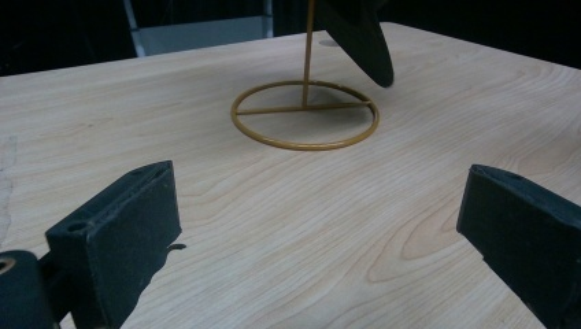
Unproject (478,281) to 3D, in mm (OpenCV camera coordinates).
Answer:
(105, 65, 163)

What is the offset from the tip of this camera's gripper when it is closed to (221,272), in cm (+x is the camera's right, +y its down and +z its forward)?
(-4.9, 5.4, 5.3)

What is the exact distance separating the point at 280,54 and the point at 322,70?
0.101m

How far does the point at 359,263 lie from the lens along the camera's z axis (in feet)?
0.561

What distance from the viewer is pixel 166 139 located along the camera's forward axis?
0.275 meters

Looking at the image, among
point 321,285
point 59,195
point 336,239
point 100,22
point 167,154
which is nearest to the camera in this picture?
point 321,285

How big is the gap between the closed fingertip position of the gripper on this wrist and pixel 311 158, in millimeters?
143

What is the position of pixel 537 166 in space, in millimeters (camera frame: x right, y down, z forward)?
(213, 2, 252)

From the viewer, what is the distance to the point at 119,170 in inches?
9.32

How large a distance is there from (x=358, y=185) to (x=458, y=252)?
7.9cm

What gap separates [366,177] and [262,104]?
155mm

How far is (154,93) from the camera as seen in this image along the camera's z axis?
1.173ft

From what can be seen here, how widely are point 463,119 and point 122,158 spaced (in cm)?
33.9

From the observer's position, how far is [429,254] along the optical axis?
6.97 inches

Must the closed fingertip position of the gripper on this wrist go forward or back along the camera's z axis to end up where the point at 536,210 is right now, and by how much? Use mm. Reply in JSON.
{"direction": "back", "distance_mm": 46}

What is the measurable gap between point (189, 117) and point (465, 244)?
0.878 feet

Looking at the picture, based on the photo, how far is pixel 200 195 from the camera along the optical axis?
216 mm

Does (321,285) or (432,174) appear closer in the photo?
(321,285)

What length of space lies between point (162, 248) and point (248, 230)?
0.354 ft

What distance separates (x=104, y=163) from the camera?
244 millimetres

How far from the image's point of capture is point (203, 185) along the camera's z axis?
224mm

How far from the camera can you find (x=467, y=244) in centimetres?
18.3

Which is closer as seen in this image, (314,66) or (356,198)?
(356,198)

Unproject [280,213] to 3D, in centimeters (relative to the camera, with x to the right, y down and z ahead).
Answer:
(-0.6, 3.3, 20.3)

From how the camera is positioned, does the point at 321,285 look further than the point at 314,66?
No

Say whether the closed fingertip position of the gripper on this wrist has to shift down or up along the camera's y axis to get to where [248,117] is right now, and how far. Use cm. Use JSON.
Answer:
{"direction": "up", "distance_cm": 5.6}

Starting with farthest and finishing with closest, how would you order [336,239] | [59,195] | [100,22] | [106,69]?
[100,22]
[106,69]
[59,195]
[336,239]
